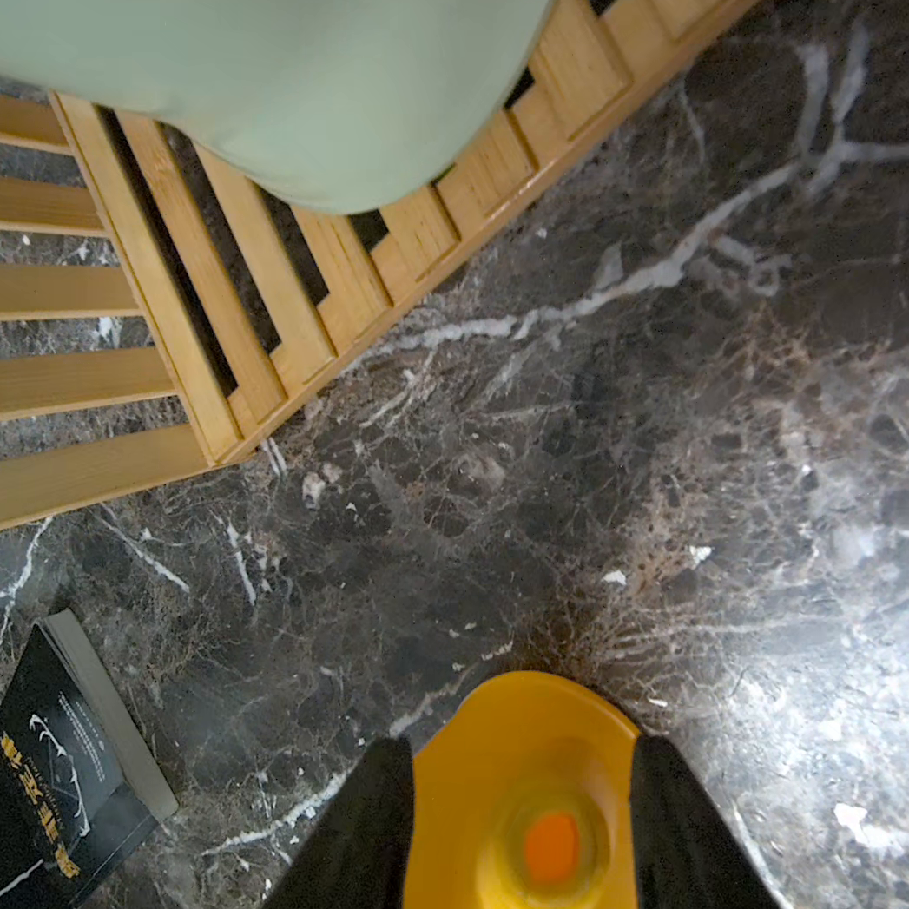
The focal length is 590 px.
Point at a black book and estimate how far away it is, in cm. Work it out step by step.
Position in the image: (95, 793)
Edge pixels: (18, 665), (124, 858)
Apparent span = sqrt((124 - 18)^2 + (858 - 665)^2) = 220 px
Actual span ≈ 14.4 cm
Depth = focal length * actual span / apparent span = 590 * 14.4 / 220 = 38.6 cm
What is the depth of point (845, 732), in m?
0.164
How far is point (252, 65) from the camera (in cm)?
12.0
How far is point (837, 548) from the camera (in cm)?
15.7
